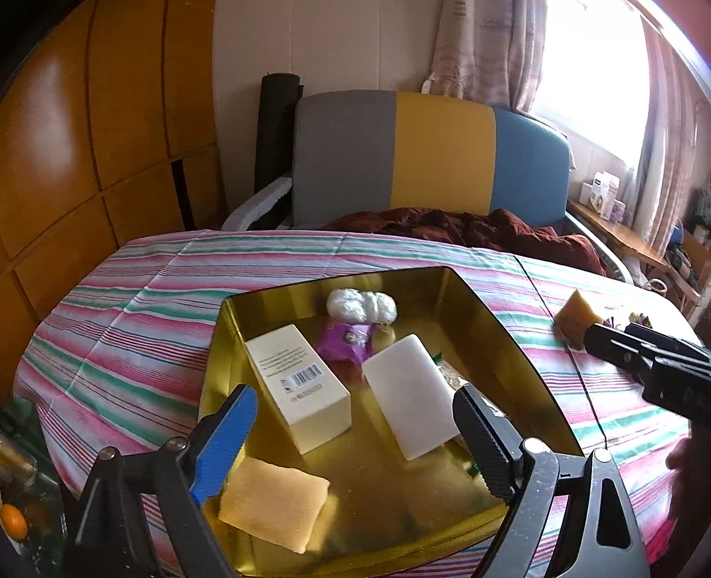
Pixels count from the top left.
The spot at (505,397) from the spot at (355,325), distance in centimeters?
Approximately 17.1 cm.

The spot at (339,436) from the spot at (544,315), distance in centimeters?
Approximately 33.5 cm.

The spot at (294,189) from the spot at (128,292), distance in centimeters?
Approximately 73.8 cm.

